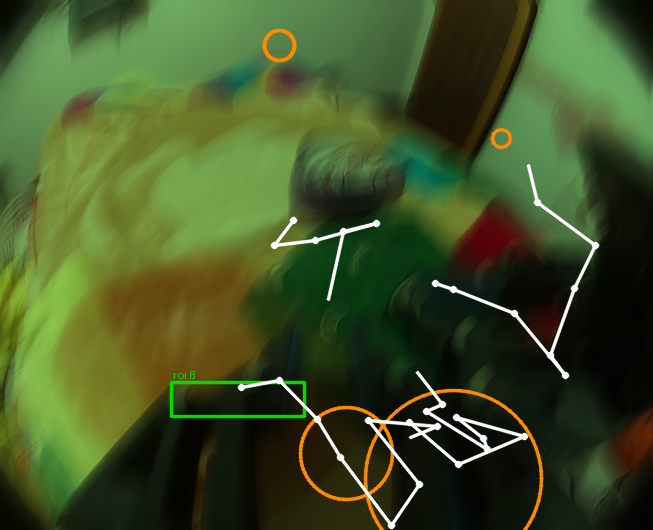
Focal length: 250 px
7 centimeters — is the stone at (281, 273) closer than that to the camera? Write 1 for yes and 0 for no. 0
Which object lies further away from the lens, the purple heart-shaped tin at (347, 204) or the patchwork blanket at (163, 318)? purple heart-shaped tin
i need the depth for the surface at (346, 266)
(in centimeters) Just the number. 16.6
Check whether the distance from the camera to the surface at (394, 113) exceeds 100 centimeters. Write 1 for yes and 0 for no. 1
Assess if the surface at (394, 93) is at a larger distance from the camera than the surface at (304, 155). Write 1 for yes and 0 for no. 1
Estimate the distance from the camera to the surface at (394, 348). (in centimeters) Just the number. 13.1
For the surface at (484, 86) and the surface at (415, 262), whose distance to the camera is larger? surface at (484, 86)
